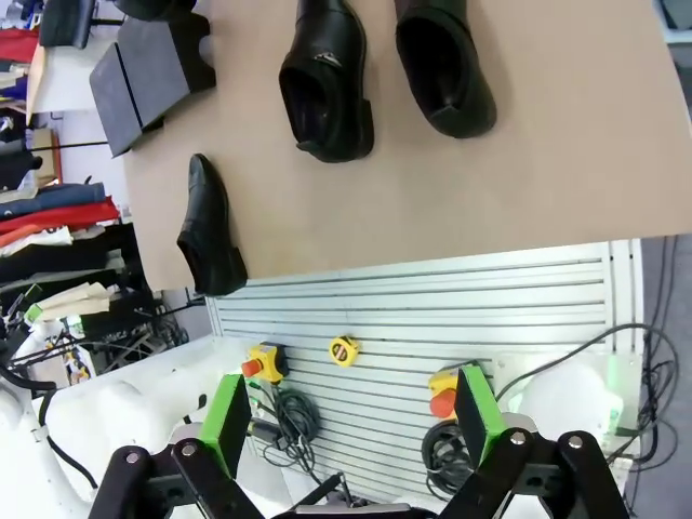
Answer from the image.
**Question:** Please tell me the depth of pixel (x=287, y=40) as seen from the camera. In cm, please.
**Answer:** About 53.8 centimetres.

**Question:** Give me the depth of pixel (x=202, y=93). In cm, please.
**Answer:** About 68.9 centimetres.

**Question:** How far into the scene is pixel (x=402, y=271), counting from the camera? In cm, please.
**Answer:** About 67.4 centimetres.

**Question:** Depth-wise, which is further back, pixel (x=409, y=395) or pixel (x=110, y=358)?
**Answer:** Pixel (x=110, y=358).

